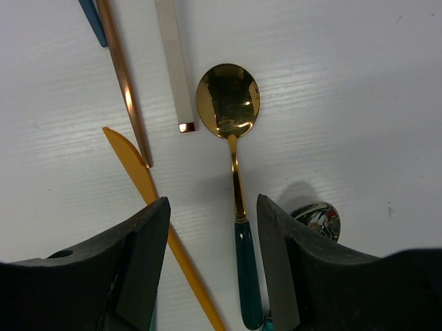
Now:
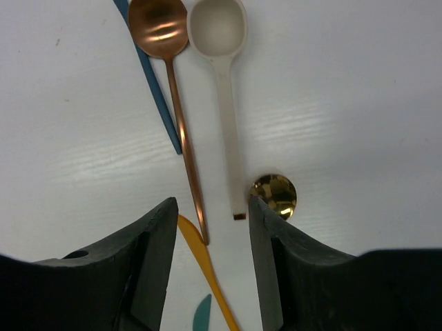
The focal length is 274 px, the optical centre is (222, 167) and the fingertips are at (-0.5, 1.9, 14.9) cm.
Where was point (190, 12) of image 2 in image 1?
out of view
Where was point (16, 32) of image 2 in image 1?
out of view
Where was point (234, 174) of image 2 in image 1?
[177, 74]
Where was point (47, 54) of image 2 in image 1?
out of view
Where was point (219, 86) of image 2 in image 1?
out of view
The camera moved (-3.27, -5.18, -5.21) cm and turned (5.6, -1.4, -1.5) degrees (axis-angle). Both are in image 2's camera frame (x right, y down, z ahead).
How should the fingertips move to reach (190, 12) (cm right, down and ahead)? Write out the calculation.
Same point in image 1: out of view, so can't triangulate
Estimated depth ≈ 19.8 cm
Right of the camera ≈ -2.3 cm
Down from the camera ≈ -11.4 cm
Offset = (right, down, depth) − fingertips = (-2.3, -11.4, 19.8) − (-0.5, 1.9, 14.9) = (-1.8, -13.3, 4.9) cm
Between the fingers? no
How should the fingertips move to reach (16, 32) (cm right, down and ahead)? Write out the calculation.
Same point in image 1: out of view, so can't triangulate
Estimated depth ≈ 23.5 cm
Right of the camera ≈ -17.9 cm
Down from the camera ≈ -11.7 cm
Offset = (right, down, depth) − fingertips = (-17.9, -11.7, 23.5) − (-0.5, 1.9, 14.9) = (-17.4, -13.6, 8.6) cm
Between the fingers? no
